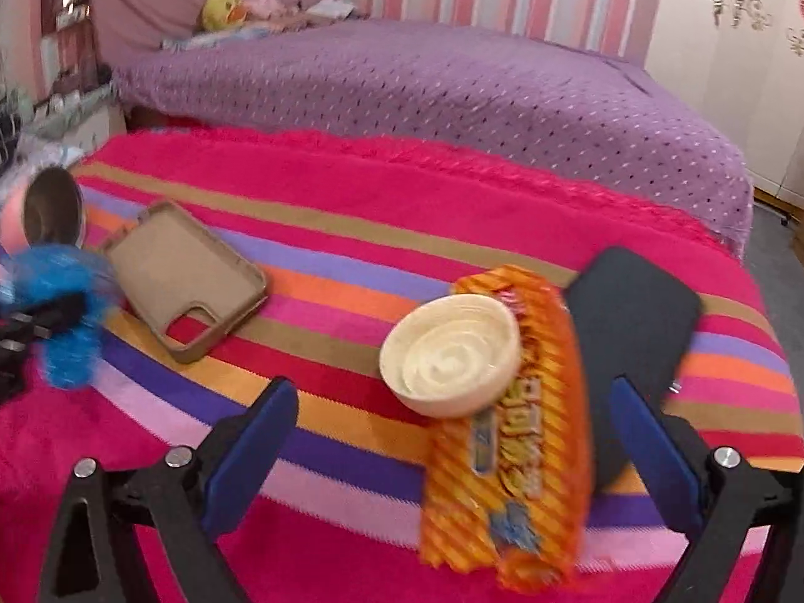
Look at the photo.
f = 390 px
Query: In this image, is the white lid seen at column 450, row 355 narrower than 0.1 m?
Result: Yes
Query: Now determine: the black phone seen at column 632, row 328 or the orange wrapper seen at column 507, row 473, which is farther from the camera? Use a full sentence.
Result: Of the two, the black phone seen at column 632, row 328 and the orange wrapper seen at column 507, row 473, the farther is the black phone.
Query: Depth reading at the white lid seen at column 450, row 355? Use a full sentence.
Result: The white lid seen at column 450, row 355 sits 0.160 m from the camera.
